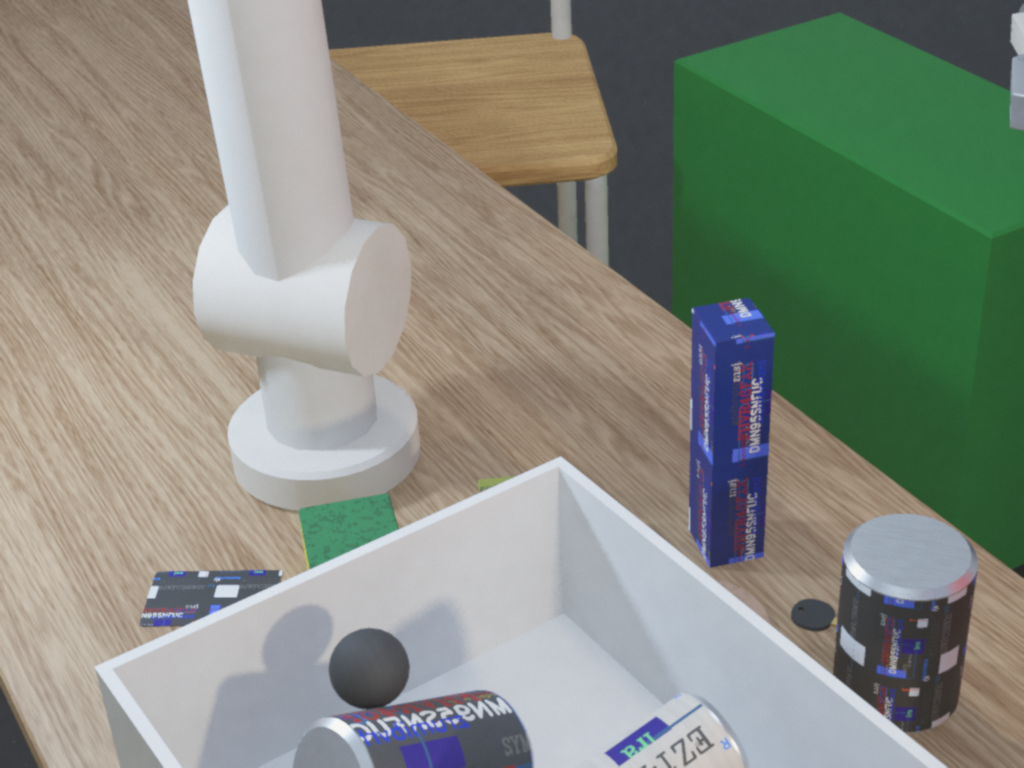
Operator: how far away is the ball at (369, 668) from the box at (729, 430)
[millimeters]
Robot: roughly 297 mm
Operator: Give me the range from the camera to the card at (200, 594). [millimeters]
Robot: roughly 1094 mm
Operator: Pixel (910, 280) further away than the key at (813, 615)?
Robot: yes
